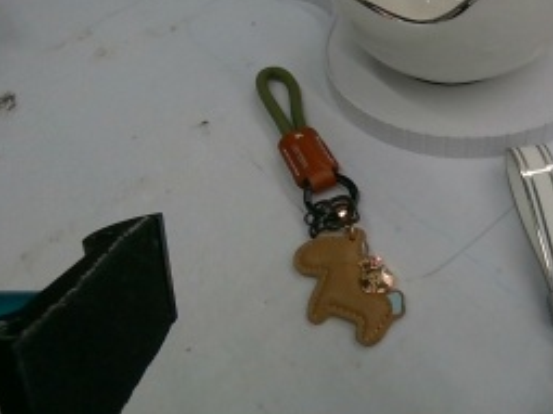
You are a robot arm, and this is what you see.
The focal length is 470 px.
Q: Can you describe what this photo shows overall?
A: A keychain with a horse-shaped charm lies on a pale, slightly dirty surface. A white dish with a dark rim line is partly visible at the top right, and a striped item pokes in at the right edge. A dark gripper part reaches in from the lower left.
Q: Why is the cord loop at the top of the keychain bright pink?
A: The cord loop isn't pink; it is olive green.
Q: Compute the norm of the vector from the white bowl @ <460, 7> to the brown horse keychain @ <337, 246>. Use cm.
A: about 11.4 centimetres
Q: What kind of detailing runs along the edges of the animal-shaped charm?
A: A line of stitching
